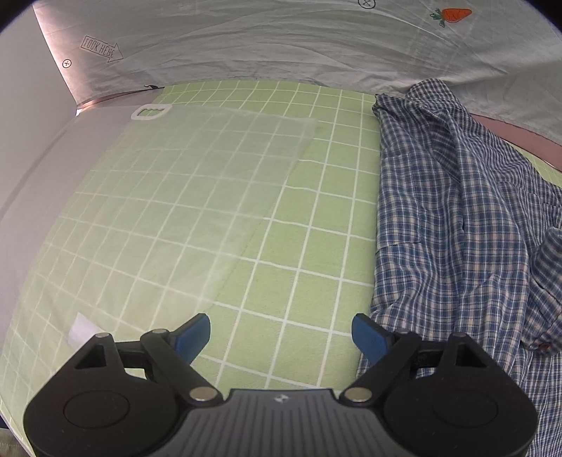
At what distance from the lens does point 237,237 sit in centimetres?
24.7

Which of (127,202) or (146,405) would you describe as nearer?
(146,405)

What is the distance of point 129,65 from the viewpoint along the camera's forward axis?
1.385 feet

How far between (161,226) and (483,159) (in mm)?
412

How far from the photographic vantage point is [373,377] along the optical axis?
6.6 centimetres

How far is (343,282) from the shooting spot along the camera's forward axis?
0.716 feet

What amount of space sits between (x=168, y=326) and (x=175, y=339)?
13.0 centimetres

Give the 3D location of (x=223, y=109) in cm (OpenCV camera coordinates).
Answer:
(-8.9, -23.5, 36.8)

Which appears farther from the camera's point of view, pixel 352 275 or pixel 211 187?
pixel 211 187

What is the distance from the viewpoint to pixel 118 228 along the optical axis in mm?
264

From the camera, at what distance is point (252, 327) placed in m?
0.204

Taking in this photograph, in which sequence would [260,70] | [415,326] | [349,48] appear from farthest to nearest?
[260,70], [349,48], [415,326]

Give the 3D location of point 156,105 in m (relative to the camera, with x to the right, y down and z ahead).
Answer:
(-0.238, -0.292, 0.408)

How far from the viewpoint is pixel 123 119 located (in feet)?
1.319

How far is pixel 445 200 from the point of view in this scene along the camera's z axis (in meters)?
0.216

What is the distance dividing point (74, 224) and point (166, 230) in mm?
166

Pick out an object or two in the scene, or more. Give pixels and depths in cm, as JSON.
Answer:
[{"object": "translucent folding board", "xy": [210, 183], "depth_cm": 28.4}]

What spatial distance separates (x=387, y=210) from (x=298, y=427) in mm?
223
